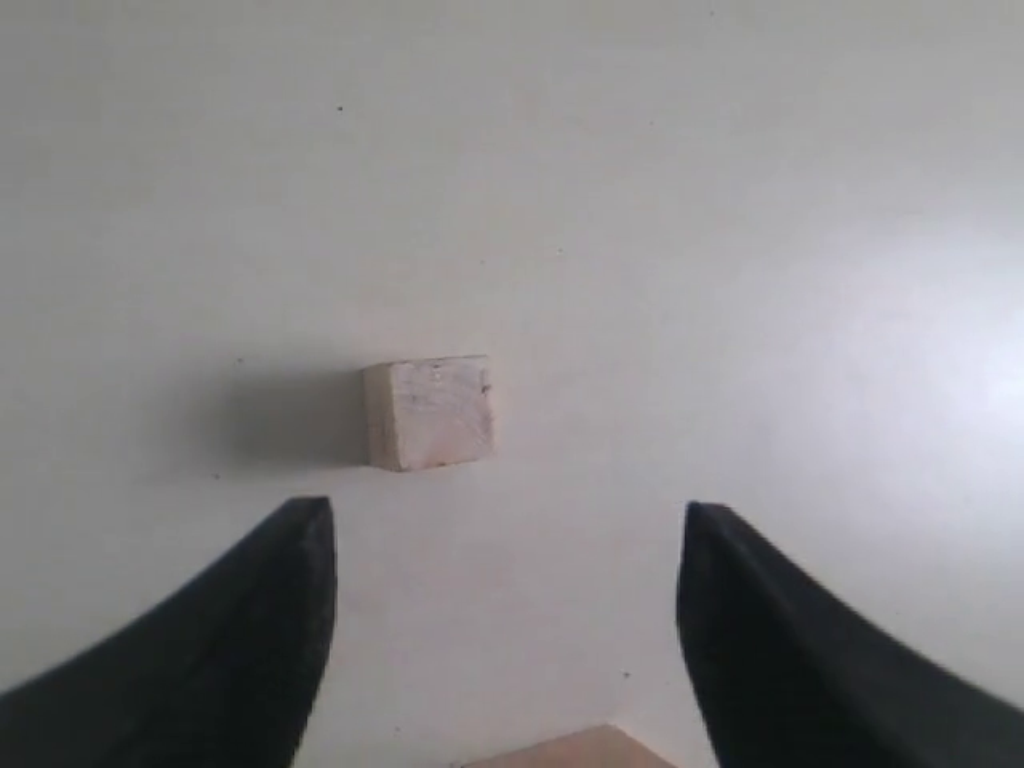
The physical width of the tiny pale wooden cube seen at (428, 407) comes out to 48 mm.
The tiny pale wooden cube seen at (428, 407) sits 284 mm from the camera.
